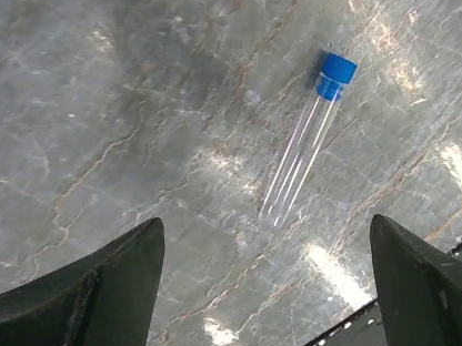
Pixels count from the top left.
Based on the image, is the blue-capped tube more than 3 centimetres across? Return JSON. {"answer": false}
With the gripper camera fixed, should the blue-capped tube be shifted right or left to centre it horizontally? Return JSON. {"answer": "left"}
